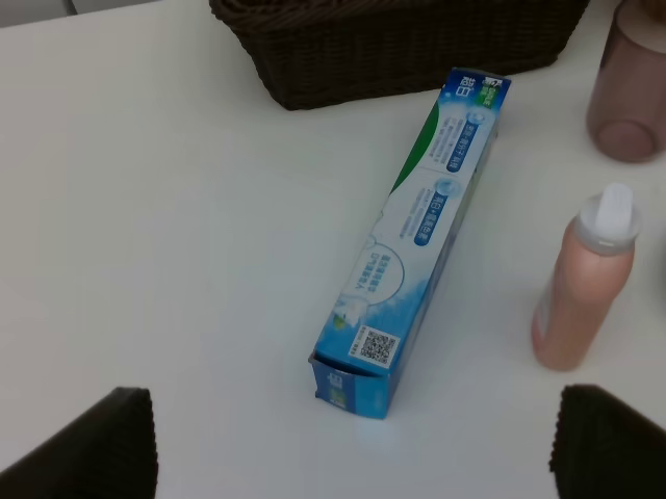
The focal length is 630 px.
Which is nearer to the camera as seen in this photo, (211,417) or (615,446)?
(615,446)

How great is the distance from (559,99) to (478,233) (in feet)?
0.487

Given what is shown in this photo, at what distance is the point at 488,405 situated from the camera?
354 millimetres

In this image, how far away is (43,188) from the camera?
1.518 ft

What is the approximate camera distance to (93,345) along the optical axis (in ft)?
1.270

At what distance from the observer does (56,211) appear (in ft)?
1.475

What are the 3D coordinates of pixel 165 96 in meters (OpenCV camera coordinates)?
(-0.141, -0.128, 0.514)

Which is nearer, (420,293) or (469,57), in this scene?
(420,293)

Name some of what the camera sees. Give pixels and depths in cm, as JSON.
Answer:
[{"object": "box", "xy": [416, 251], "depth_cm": 34.7}]

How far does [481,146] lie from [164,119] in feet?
0.829

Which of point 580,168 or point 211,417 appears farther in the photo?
point 580,168

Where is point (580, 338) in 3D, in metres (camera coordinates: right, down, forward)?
(0.125, 0.044, 0.331)

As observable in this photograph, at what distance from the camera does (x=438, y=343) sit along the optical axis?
14.85 inches

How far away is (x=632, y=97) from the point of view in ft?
1.342

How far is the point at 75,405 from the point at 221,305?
100 mm

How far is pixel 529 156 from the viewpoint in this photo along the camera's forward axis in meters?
0.460

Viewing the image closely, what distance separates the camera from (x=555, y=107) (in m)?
0.487

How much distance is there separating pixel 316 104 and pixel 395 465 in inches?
11.14
